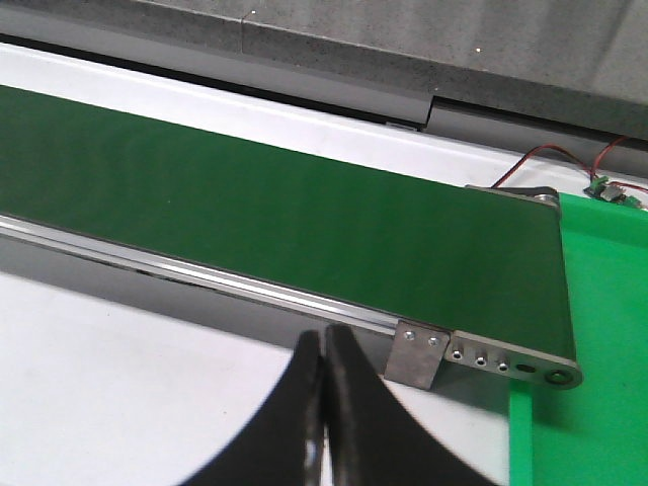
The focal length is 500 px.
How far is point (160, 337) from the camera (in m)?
0.369
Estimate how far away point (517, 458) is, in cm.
29.7
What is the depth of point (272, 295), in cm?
33.1
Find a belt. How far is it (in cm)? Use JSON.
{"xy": [254, 213], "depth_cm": 37.1}
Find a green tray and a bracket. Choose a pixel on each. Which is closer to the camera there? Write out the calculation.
Green tray: pixel (597, 335), depth ~ 39.8 cm
Bracket: pixel (417, 356), depth ~ 33.1 cm
Compare the depths: 33.1 < 39.8
Closer to the camera: bracket
